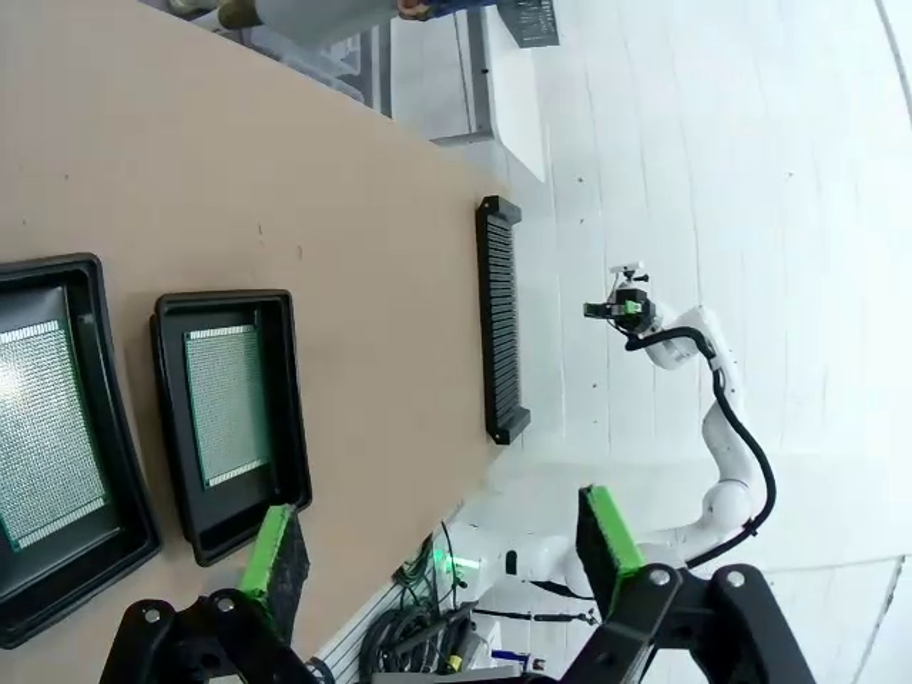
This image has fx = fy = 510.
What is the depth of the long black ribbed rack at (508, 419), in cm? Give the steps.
Real size ≈ 47.2 cm
Edge pixels: (497, 197), (508, 443)
Size in the image = √((508 - 497)² + (443 - 197)²) = 246 px
Distance from the camera = focal length × real size / size in the image = 510 × 47.2 / 246 = 97.9 cm
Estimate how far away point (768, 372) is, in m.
1.851
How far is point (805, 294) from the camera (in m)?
1.749
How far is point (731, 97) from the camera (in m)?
1.735
